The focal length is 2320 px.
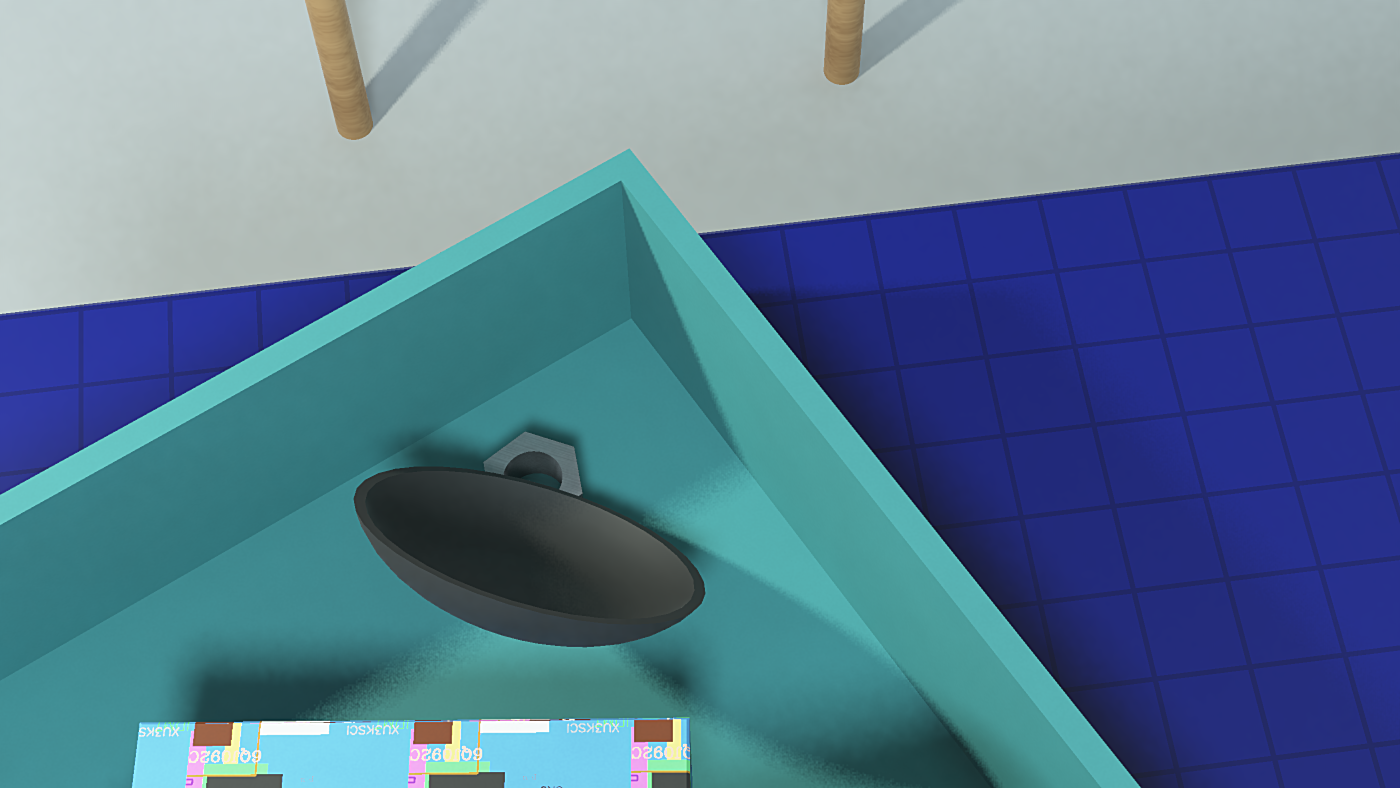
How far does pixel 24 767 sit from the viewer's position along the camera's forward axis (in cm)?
62.2

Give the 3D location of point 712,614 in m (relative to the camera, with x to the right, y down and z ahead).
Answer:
(0.003, 0.061, 0.641)

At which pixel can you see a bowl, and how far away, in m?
(525,557), 0.627 m

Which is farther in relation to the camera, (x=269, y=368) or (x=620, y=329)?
(x=620, y=329)

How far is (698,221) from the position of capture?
1.75m

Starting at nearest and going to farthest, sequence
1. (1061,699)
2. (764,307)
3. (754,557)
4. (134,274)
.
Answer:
1. (1061,699)
2. (754,557)
3. (764,307)
4. (134,274)

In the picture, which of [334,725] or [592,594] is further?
[592,594]

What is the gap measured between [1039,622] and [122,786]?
0.25 meters

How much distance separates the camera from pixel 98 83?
5.960 ft

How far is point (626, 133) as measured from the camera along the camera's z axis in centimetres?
178.7

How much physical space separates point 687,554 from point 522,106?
3.901 feet

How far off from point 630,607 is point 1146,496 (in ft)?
0.51

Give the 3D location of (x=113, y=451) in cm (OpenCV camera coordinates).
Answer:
(-14.8, 1.5, 58.7)

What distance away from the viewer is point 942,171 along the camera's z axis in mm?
1767

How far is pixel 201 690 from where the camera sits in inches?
24.88

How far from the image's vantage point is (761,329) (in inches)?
23.69

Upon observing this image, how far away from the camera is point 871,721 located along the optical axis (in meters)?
0.62

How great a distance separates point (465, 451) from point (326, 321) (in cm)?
7.8
